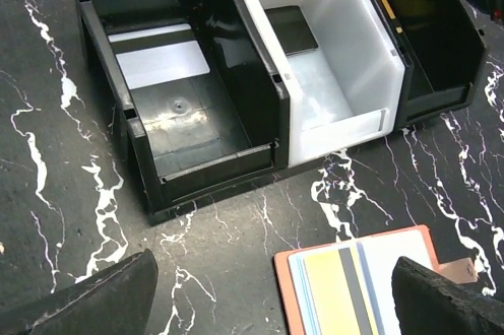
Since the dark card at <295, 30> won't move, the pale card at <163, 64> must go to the right in the image to meet it.
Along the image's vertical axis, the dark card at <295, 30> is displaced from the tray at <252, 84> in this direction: up.
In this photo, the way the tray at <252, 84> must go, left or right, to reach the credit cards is right.
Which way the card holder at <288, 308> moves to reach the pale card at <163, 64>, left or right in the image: left.
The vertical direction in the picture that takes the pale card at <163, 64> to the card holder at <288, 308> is down.
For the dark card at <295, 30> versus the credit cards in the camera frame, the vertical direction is up.
